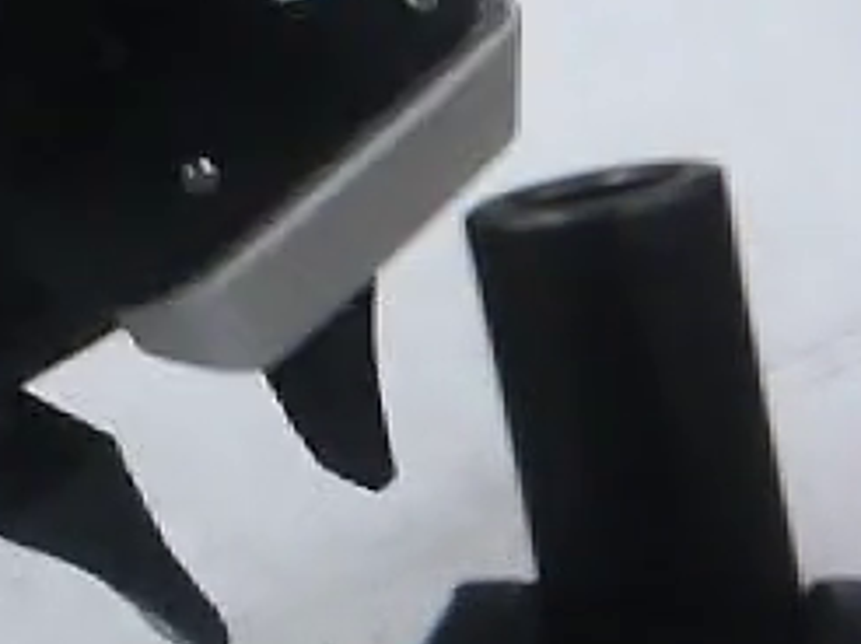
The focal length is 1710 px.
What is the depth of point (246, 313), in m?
0.221
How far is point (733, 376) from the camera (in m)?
0.114
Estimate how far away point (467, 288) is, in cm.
51.4
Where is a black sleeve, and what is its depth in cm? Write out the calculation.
Location: (635, 428)
Edges: (516, 464), (767, 417)
Span in the image = √((767 − 516)² + (464 − 417)²) = 255 px
Physical span ≈ 1.7 cm
Depth = focal length × physical span / span in the image = 1710 × 1.7 / 255 = 11.4 cm
